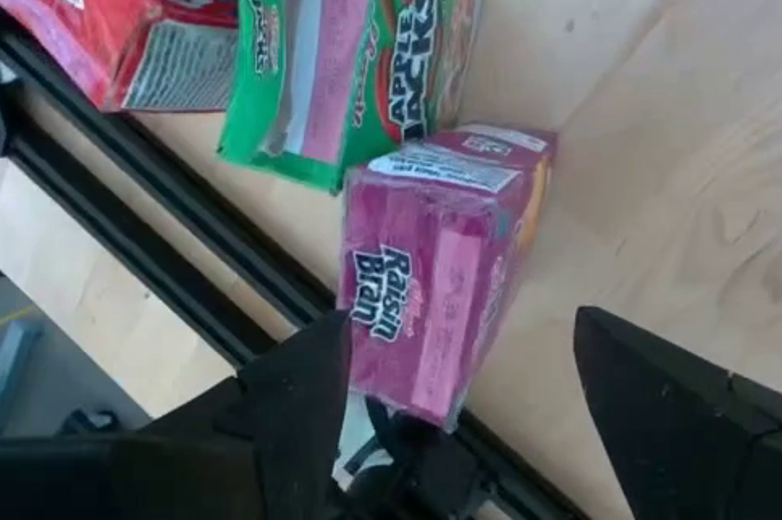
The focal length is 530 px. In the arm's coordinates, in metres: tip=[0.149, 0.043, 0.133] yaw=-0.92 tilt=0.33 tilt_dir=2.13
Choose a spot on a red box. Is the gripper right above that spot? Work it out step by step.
Red box: pixel (139, 34)
Where the gripper would land: (484, 279)
Gap right in the image ~ -0.107 m
Gap up in the image ~ 0.061 m
Image right, in the arm's axes = (cos(yaw), sin(yaw)) = (cos(-0.92), sin(-0.92)) = (0.606, -0.796)
Image up, in the arm's axes = (-sin(yaw), cos(yaw)) = (0.796, 0.606)
Move = gap right * image right + gap up * image up = -0.107 * (0.606, -0.796) + 0.061 * (0.796, 0.606) = (-0.016, 0.122) m
Target = tip + move = (0.149, 0.043) + (-0.016, 0.122) = (0.133, 0.165) m
Length of the move = sqrt((-0.016)**2 + 0.122**2) = 0.123 m
Lined up (within 0.02 m)? 0.123 >= 0.02, so no
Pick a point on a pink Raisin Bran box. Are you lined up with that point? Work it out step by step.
Pink Raisin Bran box: pixel (445, 199)
Where the gripper would land: (484, 279)
Gap right in the image ~ -0.010 m
Gap up in the image ~ 0.019 m
Image right, in the arm's axes = (cos(yaw), sin(yaw)) = (cos(-0.92), sin(-0.92)) = (0.606, -0.796)
Image up, in the arm's axes = (-sin(yaw), cos(yaw)) = (0.796, 0.606)
Move = gap right * image right + gap up * image up = -0.010 * (0.606, -0.796) + 0.019 * (0.796, 0.606) = (0.009, 0.019) m
Target = tip + move = (0.149, 0.043) + (0.009, 0.019) = (0.158, 0.062) m
Length of the move = sqrt(0.009**2 + 0.019**2) = 0.021 m
Lined up (within 0.02 m)? 0.021 >= 0.02, so no
